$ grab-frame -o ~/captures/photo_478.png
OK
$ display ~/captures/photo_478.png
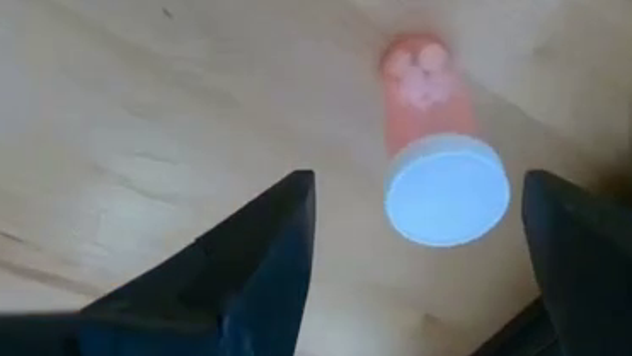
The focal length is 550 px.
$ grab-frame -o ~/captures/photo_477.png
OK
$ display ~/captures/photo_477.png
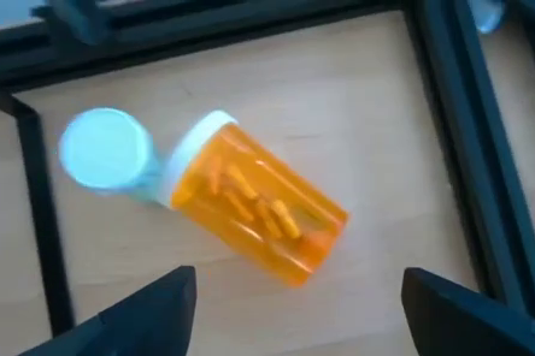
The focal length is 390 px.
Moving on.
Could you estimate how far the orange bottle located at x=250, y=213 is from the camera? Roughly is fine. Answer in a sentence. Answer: From the lens, the orange bottle located at x=250, y=213 is about 17 centimeters away.
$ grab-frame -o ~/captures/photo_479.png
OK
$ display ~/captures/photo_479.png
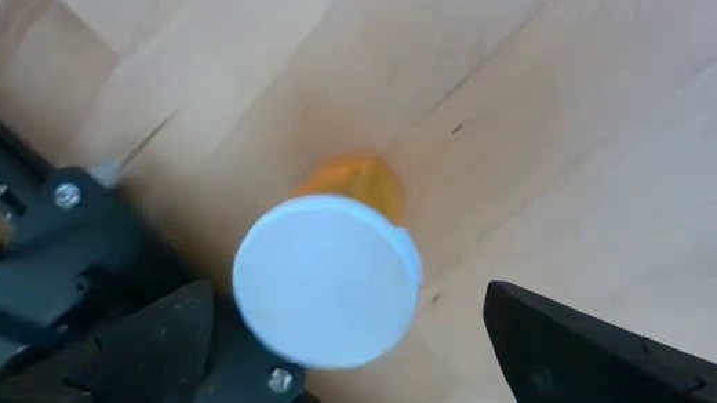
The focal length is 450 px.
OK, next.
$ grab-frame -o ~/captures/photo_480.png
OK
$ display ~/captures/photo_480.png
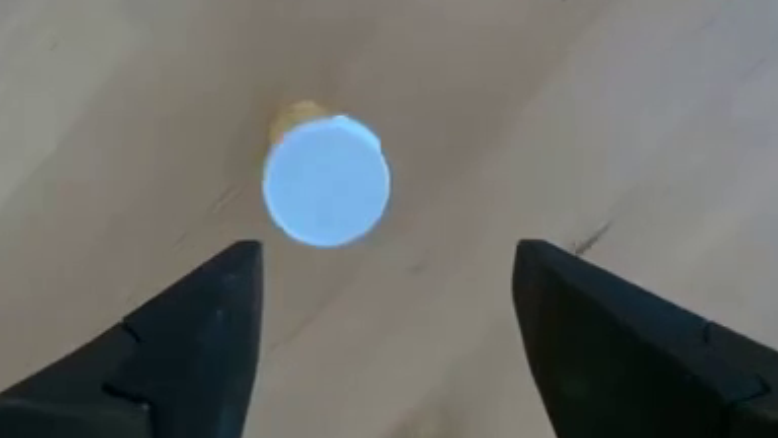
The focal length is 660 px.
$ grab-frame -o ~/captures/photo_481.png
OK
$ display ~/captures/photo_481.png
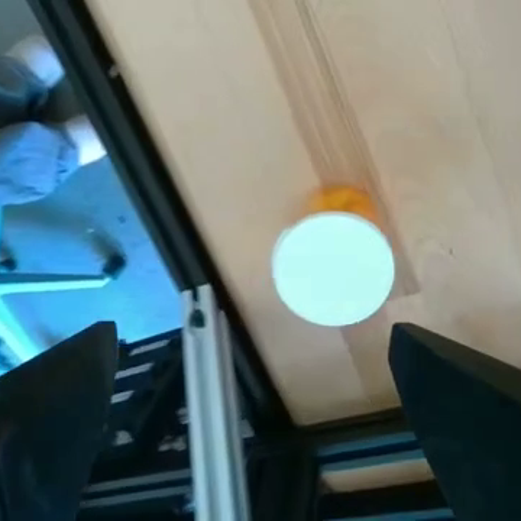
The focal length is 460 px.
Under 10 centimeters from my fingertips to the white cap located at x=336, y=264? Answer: yes
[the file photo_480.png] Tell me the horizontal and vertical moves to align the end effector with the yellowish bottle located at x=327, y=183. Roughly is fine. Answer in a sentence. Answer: The gripper is lined up with the yellowish bottle located at x=327, y=183 once it moves 1 centimeter left and 0 centimeters up.
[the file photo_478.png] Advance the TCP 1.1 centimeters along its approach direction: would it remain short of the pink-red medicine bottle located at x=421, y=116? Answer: yes
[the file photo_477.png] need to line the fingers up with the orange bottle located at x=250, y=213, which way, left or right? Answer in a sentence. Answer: Aligning the TCP with the orange bottle located at x=250, y=213 requires a shift to the left.
